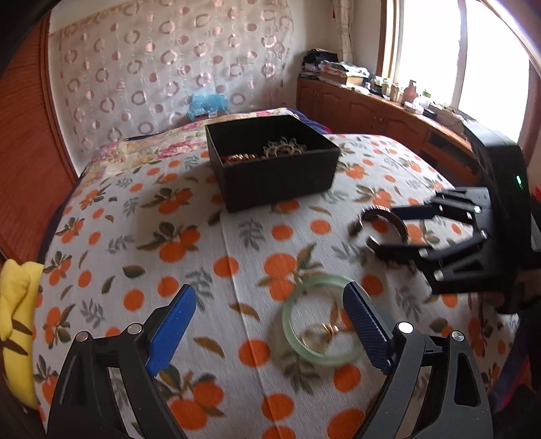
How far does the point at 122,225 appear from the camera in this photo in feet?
0.642

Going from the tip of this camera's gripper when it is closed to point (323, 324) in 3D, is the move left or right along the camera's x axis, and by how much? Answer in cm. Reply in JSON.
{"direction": "right", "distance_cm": 3.9}

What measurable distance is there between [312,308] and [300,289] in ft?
0.060

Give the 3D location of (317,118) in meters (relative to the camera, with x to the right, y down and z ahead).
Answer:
(0.472, -1.108, 1.825)

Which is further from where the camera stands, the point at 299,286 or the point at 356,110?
the point at 356,110

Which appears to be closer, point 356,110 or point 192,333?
point 192,333

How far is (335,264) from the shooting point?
17.3 cm

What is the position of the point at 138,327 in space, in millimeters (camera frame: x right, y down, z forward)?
(-54, 40, 66)

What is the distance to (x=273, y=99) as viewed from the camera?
1871 millimetres

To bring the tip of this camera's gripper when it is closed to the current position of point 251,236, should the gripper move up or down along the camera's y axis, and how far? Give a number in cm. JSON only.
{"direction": "up", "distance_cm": 2.8}

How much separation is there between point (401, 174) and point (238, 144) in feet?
0.869

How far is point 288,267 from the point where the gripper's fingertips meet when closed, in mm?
43

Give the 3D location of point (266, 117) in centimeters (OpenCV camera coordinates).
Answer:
(-0.5, -16.0, 26.6)

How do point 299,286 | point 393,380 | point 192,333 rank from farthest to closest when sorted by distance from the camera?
point 299,286, point 192,333, point 393,380

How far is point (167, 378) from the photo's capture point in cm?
10.3

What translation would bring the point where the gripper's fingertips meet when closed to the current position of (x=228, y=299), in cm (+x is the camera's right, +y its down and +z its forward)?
(-3.1, 1.8, 1.9)

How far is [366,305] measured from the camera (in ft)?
0.275

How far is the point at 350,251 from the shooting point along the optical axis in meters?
0.183

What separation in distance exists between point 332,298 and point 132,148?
134.1 cm

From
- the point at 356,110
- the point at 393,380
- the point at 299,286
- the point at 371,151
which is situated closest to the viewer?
the point at 393,380

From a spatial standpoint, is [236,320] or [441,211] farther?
[441,211]

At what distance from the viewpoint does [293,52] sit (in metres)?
1.550

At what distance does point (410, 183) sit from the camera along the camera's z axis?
0.273 m

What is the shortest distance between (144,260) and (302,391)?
0.170 meters

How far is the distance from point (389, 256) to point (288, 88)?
2.270 m

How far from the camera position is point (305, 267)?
17.0 centimetres

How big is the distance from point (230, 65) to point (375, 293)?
2.135 meters
